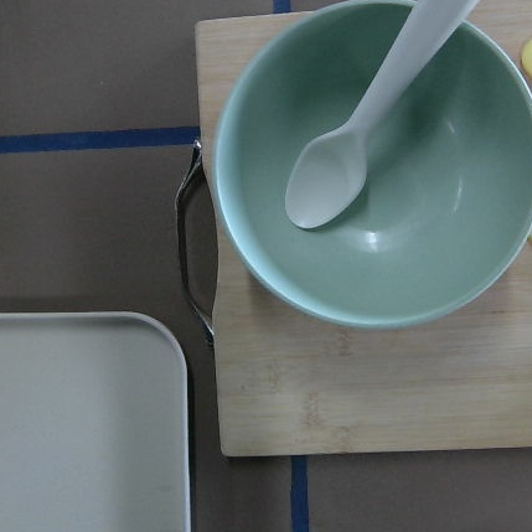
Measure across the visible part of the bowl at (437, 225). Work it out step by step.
Real size ≈ 13.5 cm
Opposite edges: (226, 105), (530, 224)
Apparent size = √((530 - 226)² + (224 - 105)²) = 326 px
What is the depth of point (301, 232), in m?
0.283
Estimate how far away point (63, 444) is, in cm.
33.3
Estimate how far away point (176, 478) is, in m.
0.329
